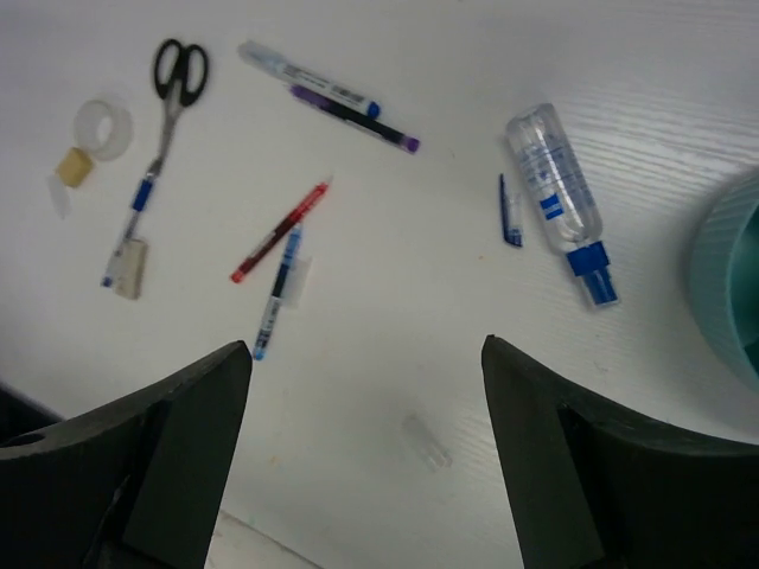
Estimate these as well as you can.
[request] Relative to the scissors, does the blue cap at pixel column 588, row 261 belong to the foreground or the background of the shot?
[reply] the foreground
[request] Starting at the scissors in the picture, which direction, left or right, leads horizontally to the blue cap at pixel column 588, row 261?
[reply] right
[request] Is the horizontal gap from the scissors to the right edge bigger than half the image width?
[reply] yes
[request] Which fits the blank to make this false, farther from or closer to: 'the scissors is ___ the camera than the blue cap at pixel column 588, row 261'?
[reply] closer to
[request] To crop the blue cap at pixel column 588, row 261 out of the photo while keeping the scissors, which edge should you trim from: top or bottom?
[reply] bottom
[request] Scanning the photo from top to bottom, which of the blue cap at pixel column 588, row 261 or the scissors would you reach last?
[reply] the blue cap
